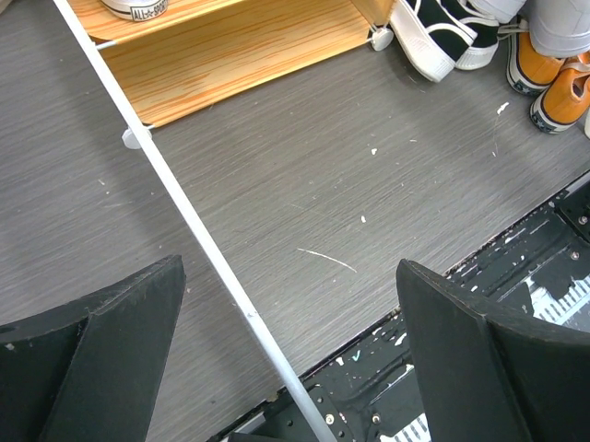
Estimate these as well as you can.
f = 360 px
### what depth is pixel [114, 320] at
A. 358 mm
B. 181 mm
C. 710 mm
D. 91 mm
D.

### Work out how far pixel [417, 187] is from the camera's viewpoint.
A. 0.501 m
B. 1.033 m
A.

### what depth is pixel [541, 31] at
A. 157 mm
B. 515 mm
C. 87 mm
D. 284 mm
B.

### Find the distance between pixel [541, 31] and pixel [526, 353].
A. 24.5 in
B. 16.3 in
A.

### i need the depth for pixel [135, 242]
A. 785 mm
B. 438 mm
B.

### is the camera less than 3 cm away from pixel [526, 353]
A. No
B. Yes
A.

